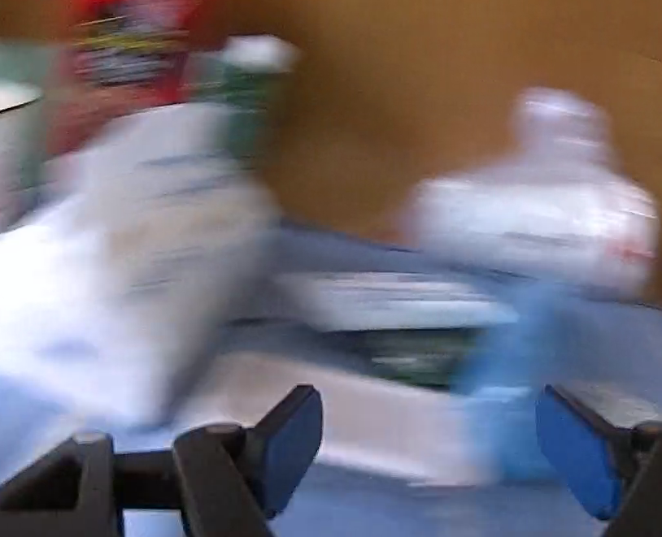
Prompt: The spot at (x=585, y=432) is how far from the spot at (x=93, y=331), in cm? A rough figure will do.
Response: 16

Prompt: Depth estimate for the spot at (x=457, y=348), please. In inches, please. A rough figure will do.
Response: 12

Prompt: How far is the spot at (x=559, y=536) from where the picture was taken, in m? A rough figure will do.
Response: 0.20

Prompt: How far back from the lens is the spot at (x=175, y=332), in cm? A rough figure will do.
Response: 22

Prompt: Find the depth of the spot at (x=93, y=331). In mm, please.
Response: 201

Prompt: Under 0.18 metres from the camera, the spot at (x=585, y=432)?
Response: Yes

